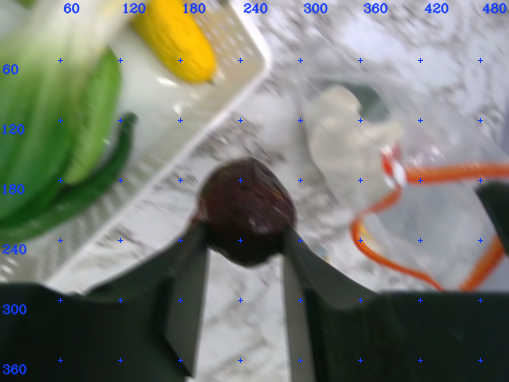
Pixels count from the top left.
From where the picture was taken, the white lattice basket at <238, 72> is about 31.5 cm away.
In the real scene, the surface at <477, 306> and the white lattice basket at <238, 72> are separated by 31.6 cm, point to point.
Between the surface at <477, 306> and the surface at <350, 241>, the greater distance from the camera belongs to the surface at <350, 241>.
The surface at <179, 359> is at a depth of 8.9 cm.
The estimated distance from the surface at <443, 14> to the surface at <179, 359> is 62.8 cm.
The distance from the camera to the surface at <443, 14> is 50.2 cm.
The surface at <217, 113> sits 27.0 cm from the camera.
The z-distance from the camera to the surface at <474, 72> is 57.4 cm.
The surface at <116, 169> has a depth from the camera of 29.1 cm.
